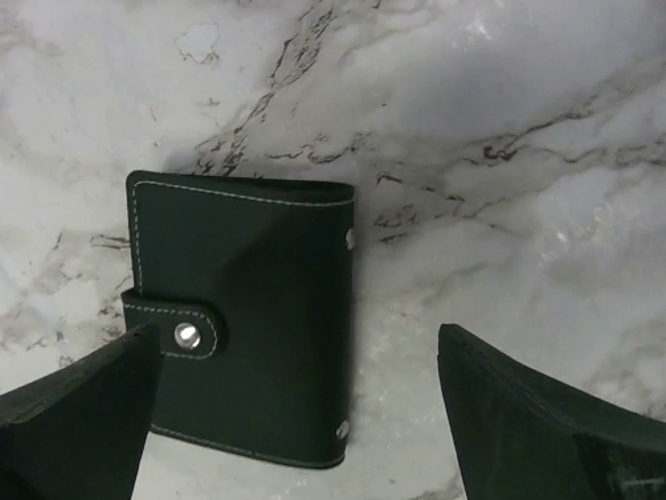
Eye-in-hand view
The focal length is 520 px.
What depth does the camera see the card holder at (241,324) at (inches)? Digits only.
6.7
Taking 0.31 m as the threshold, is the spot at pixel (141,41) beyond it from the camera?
no
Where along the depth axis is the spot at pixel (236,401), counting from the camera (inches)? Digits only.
7.2
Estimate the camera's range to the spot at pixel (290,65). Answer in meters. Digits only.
0.162
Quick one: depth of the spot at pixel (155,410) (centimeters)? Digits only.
19.5
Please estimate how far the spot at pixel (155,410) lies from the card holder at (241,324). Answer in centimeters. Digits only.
5.8
